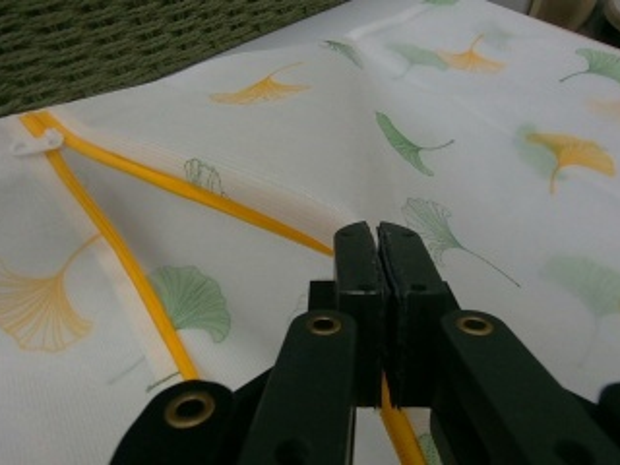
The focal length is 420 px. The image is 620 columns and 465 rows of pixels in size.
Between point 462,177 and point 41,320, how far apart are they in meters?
0.227

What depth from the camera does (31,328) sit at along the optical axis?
0.192 m

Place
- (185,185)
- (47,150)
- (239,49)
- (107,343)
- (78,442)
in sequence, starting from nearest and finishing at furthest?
(78,442) → (107,343) → (185,185) → (47,150) → (239,49)

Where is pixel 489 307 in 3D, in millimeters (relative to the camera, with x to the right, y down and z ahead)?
(83, 34, 189)

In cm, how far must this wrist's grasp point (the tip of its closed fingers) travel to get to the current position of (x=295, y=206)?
8.8

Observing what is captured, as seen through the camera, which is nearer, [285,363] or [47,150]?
[285,363]

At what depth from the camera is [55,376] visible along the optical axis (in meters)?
0.178

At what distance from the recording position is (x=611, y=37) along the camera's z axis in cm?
149.2

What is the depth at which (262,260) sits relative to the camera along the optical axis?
0.687 ft

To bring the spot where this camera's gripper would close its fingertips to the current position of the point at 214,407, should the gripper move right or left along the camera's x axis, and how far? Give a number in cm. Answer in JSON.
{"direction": "left", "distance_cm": 2.9}

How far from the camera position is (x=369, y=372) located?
0.260 feet

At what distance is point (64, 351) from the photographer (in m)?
0.184

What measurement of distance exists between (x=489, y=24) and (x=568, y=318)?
289 mm

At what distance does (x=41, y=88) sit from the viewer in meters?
0.275

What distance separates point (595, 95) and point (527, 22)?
115 mm

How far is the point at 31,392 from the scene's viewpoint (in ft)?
0.572

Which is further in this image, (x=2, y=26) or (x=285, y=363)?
(x=2, y=26)

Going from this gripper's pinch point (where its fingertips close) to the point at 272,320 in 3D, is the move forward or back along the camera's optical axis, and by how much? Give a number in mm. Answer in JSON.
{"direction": "forward", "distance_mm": 77}

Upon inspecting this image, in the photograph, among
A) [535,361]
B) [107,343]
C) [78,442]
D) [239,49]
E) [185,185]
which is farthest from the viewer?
[239,49]

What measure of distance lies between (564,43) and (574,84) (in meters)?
0.061

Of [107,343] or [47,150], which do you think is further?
[47,150]

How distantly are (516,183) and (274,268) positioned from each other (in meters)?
0.149

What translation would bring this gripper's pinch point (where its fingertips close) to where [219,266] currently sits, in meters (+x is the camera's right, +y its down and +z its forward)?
(-0.059, 0.010, 0.097)

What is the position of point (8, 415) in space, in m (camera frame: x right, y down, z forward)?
(-0.116, 0.071, 0.169)

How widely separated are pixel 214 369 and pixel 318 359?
126 mm

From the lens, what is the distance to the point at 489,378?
5.6cm

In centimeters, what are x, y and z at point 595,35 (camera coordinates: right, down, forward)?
(107.3, -74.0, 150.4)
